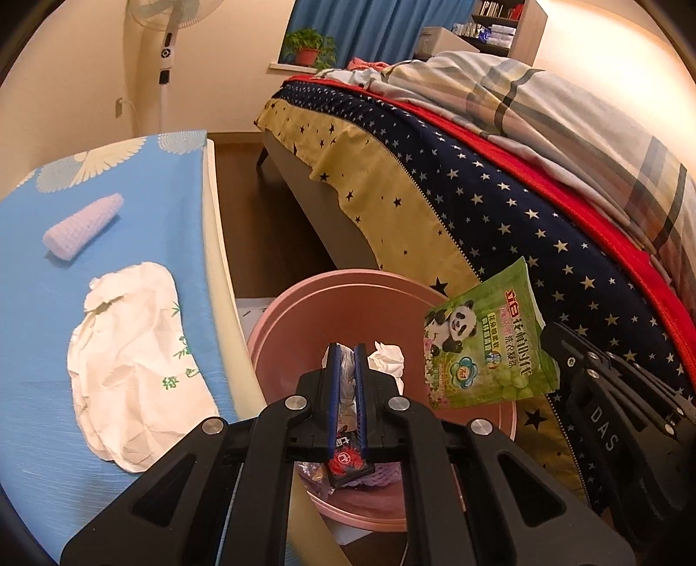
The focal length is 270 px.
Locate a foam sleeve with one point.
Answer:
(83,229)

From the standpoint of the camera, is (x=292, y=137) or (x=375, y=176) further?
(x=292, y=137)

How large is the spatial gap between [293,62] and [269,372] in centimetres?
182.1

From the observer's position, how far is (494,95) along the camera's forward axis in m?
0.308

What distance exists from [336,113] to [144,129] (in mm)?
1252

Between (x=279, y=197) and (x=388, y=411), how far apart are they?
103.6cm

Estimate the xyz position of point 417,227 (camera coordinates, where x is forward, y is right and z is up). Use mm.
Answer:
(326, 87, 71)

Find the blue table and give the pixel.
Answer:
(109, 209)

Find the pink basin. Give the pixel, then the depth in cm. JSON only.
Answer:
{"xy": [279, 318], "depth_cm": 22.9}

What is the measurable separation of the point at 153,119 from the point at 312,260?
1.222 metres

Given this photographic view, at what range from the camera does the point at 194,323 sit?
0.146 metres

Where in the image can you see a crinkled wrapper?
(346, 453)

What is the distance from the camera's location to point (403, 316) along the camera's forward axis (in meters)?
0.309

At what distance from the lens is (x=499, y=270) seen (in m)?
0.237

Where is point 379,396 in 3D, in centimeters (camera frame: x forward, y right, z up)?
(8.5, 1.0, -3.8)

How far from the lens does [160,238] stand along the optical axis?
0.625 feet

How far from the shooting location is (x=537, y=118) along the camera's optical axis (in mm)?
259

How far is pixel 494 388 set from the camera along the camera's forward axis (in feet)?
0.535

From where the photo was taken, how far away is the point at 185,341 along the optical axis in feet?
0.444

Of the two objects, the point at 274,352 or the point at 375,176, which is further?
the point at 375,176

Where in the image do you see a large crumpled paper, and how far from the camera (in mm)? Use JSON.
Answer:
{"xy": [135, 357], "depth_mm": 106}

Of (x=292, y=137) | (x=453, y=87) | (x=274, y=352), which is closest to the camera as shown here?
(x=274, y=352)
